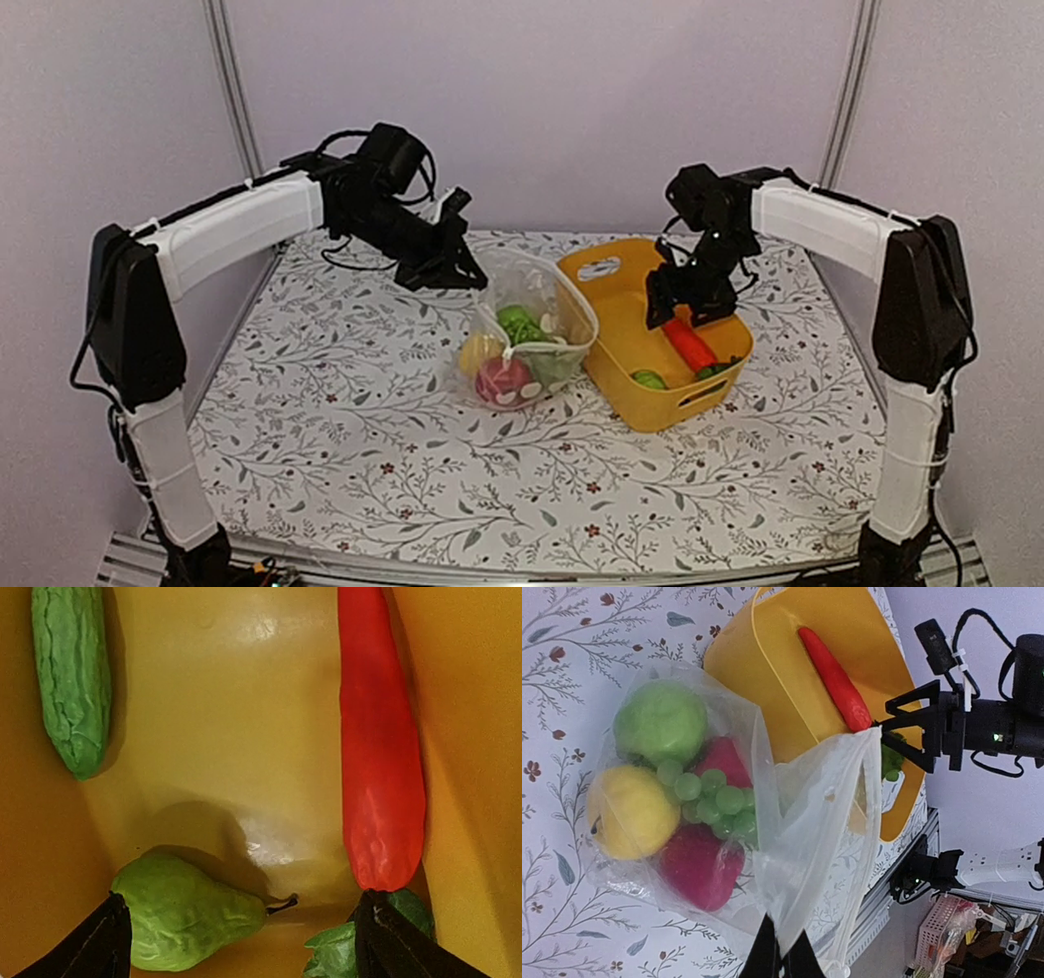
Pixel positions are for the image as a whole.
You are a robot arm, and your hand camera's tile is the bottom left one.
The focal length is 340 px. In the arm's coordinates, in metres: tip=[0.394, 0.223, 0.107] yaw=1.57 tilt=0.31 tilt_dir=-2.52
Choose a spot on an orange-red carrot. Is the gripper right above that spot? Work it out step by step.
Orange-red carrot: at (377, 757)
Going straight down, the gripper lands at: (272, 799)
Offset right in the image ≈ 0.049 m
Offset up in the image ≈ 0.032 m
Image right, in the arm's axes = (cos(yaw), sin(yaw)) = (cos(1.57), sin(1.57)) = (0.001, 1.000)
Image up, in the arm's axes = (-sin(yaw), cos(yaw)) = (-1.000, 0.001)
Move = offset right * image right + offset up * image up = 0.049 * (0.001, 1.000) + 0.032 * (-1.000, 0.001) = (-0.032, 0.049) m
Target = tip + move = (0.394, 0.223) + (-0.032, 0.049) = (0.362, 0.272) m
Distance to move = sqrt((-0.032)^2 + 0.049^2) = 0.059 m
Lined up (within 0.02 m)? 0.059 >= 0.02, so no
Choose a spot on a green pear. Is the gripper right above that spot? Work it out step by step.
Green pear: at (185, 914)
Going straight down, the gripper lands at: (272, 799)
Offset right in the image ≈ -0.036 m
Offset up in the image ≈ -0.045 m
Image right, in the arm's axes = (cos(yaw), sin(yaw)) = (cos(1.57), sin(1.57)) = (0.001, 1.000)
Image up, in the arm's axes = (-sin(yaw), cos(yaw)) = (-1.000, 0.001)
Move = offset right * image right + offset up * image up = -0.036 * (0.001, 1.000) + (-0.045) * (-1.000, 0.001) = (0.045, -0.036) m
Target = tip + move = (0.394, 0.223) + (0.045, -0.036) = (0.439, 0.187) m
Distance to move = sqrt(0.045^2 + (-0.036)^2) = 0.058 m
Lined up (within 0.02 m)? 0.058 >= 0.02, so no
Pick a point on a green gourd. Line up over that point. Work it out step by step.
Green gourd: at (72, 661)
Going straight down, the gripper lands at: (272, 799)
Offset right in the image ≈ -0.089 m
Offset up in the image ≈ 0.078 m
Image right, in the arm's axes = (cos(yaw), sin(yaw)) = (cos(1.57), sin(1.57)) = (0.001, 1.000)
Image up, in the arm's axes = (-sin(yaw), cos(yaw)) = (-1.000, 0.001)
Move = offset right * image right + offset up * image up = -0.089 * (0.001, 1.000) + 0.078 * (-1.000, 0.001) = (-0.078, -0.089) m
Target = tip + move = (0.394, 0.223) + (-0.078, -0.089) = (0.316, 0.134) m
Distance to move = sqrt((-0.078)^2 + (-0.089)^2) = 0.118 m
Already lined up (within 0.02 m)? 0.118 >= 0.02, so no
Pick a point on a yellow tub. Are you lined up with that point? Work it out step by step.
Yellow tub: at (216, 646)
Going straight down, the gripper lands at: (272, 799)
Offset right in the image ≈ -0.027 m
Offset up in the image ≈ 0.082 m
Image right, in the arm's axes = (cos(yaw), sin(yaw)) = (cos(1.57), sin(1.57)) = (0.001, 1.000)
Image up, in the arm's axes = (-sin(yaw), cos(yaw)) = (-1.000, 0.001)
Move = offset right * image right + offset up * image up = -0.027 * (0.001, 1.000) + 0.082 * (-1.000, 0.001) = (-0.082, -0.027) m
Target = tip + move = (0.394, 0.223) + (-0.082, -0.027) = (0.312, 0.196) m
Distance to move = sqrt((-0.082)^2 + (-0.027)^2) = 0.086 m
Lined up (within 0.02 m)? 0.086 >= 0.02, so no
